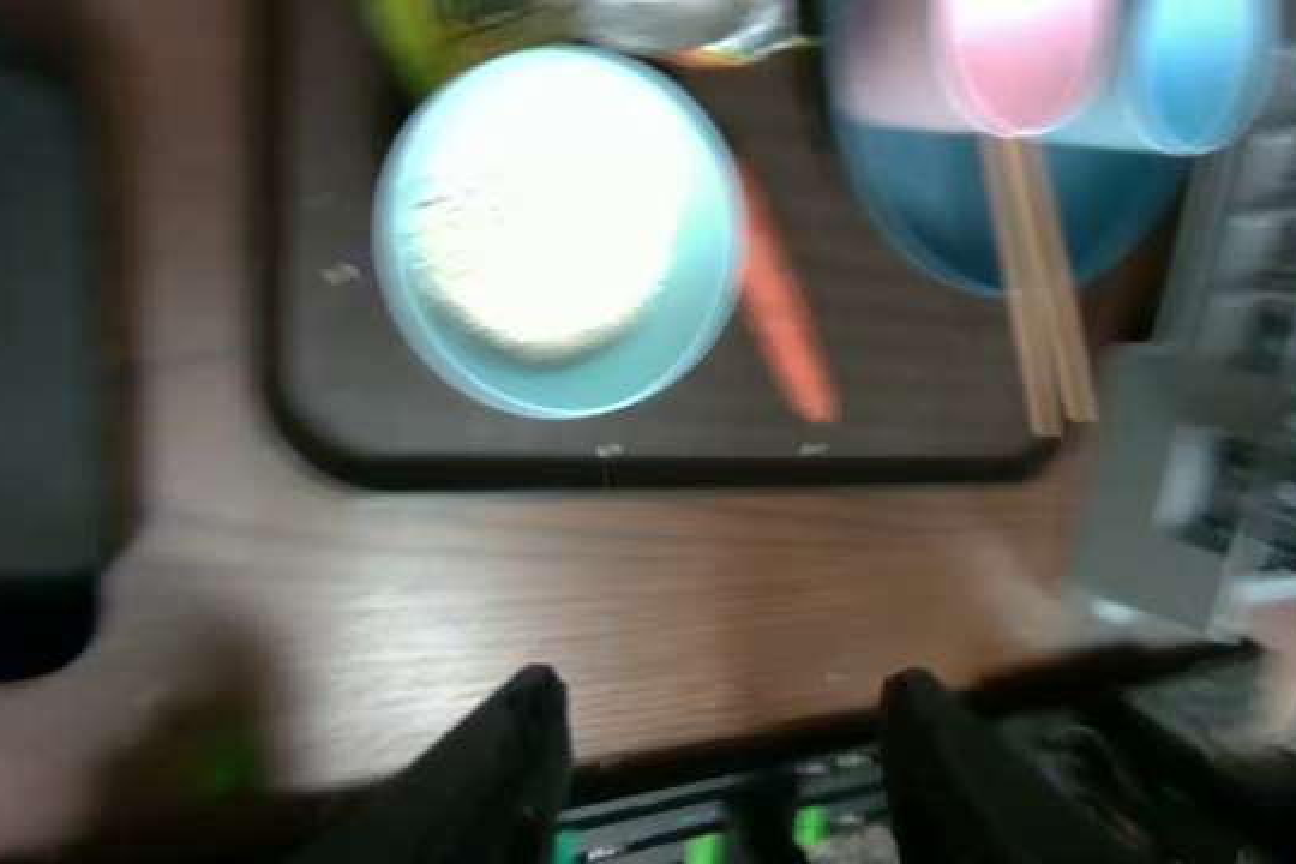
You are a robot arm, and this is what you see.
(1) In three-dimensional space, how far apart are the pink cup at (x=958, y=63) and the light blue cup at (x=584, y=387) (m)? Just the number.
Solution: 0.179
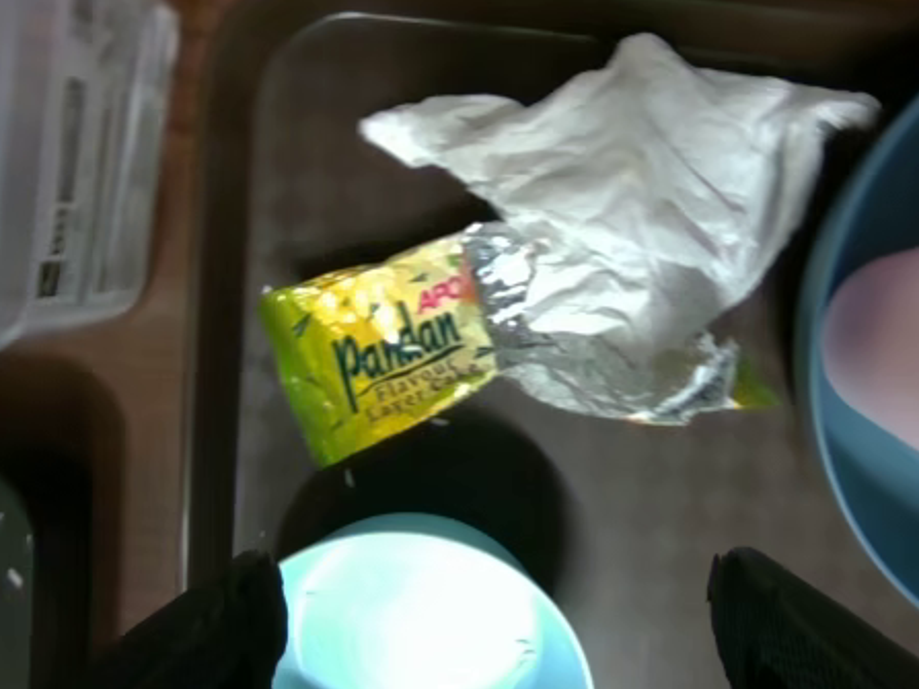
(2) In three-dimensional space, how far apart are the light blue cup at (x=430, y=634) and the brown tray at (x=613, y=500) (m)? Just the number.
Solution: 0.080
